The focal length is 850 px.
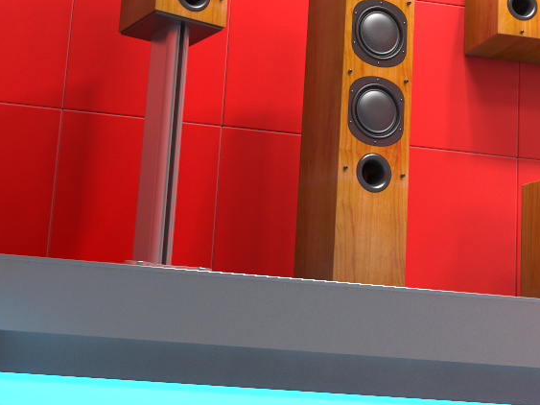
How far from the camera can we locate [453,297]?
1939mm

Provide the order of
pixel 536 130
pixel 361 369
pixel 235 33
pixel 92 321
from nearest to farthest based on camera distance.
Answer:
pixel 92 321 < pixel 361 369 < pixel 235 33 < pixel 536 130

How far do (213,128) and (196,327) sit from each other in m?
1.01

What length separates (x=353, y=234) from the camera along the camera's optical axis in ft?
7.04

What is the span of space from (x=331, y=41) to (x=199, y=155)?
611 mm

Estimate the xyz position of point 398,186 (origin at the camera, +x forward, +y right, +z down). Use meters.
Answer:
(2.21, 0.33, -0.04)

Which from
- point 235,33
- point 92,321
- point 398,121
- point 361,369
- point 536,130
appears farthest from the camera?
point 536,130

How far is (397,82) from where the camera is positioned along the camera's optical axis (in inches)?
88.3

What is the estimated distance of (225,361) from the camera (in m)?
2.00

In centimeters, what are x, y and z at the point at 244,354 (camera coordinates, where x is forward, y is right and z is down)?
(201, -6, 36)

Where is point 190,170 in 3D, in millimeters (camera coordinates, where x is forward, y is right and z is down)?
(2636, -248, -100)

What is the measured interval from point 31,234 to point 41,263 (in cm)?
80

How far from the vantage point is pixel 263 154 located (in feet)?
8.85

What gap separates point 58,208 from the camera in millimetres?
2525

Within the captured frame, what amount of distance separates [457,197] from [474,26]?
56 centimetres

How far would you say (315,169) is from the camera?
2268 millimetres

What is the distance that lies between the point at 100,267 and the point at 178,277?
17 centimetres

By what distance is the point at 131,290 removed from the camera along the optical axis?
5.82 ft

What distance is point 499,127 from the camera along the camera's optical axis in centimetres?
290

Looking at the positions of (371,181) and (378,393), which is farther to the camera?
(371,181)

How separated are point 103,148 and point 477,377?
1.25 m

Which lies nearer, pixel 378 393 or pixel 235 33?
pixel 378 393
